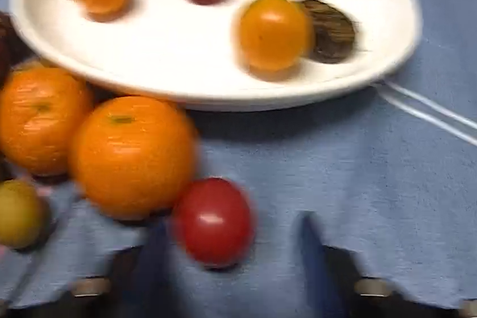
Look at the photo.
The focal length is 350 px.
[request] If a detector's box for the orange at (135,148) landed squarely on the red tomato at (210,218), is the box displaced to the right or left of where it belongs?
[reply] right
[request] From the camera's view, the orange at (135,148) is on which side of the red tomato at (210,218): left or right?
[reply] left
